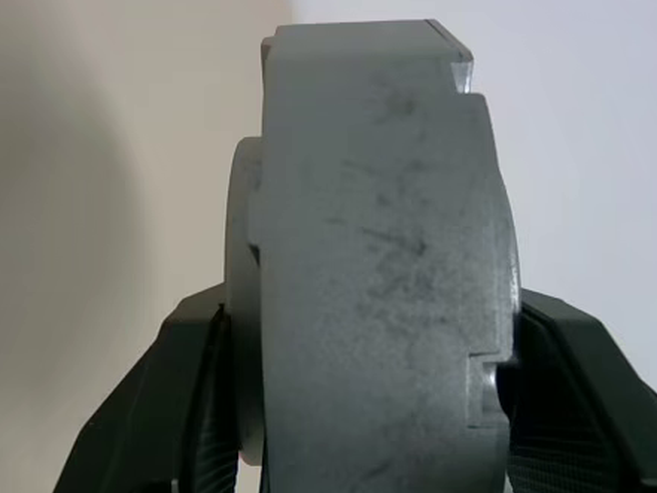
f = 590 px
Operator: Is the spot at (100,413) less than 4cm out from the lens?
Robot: No
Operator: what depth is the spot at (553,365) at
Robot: Approximately 7.1cm
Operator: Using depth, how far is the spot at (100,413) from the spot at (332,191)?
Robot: Approximately 3.8cm
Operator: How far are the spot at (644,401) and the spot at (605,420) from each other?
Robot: Approximately 0.6cm
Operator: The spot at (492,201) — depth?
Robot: Approximately 7.1cm
